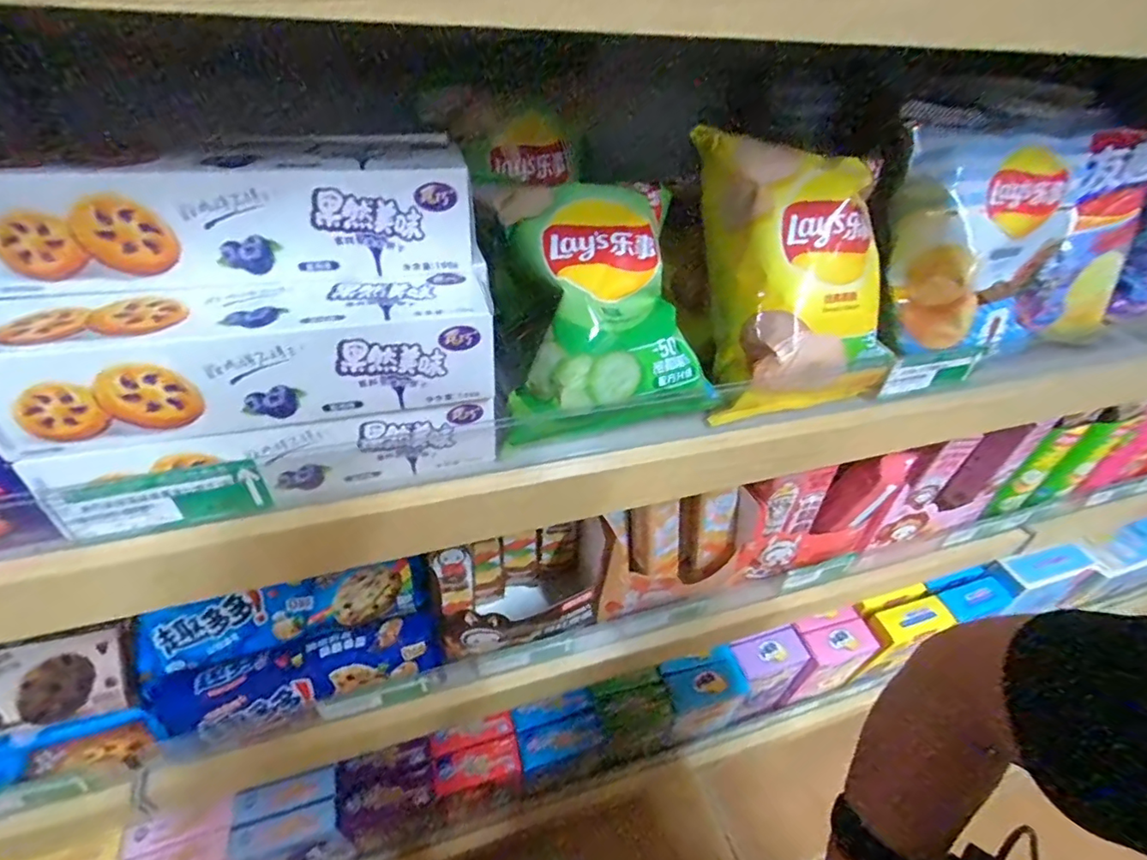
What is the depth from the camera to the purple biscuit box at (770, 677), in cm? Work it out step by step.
Opposite edges: (769, 630), (769, 710)
Real size parallel to the image plane ≈ 10.8 cm
Size in pixels = 710 - 630 = 80 px
Focal length ≈ 550 px
Distance = focal length · real size / size in pixels = 550 · 10.8 / 80 = 74.2 cm
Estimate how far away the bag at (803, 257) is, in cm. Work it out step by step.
Opposite edges: (704, 125), (723, 425)
Real size parallel to the image plane ≈ 21.8 cm
Size in pixels = √((723 - 704)² + (425 - 125)²) = 301 px
Distance = focal length · real size / size in pixels = 550 · 21.8 / 301 = 39.8 cm
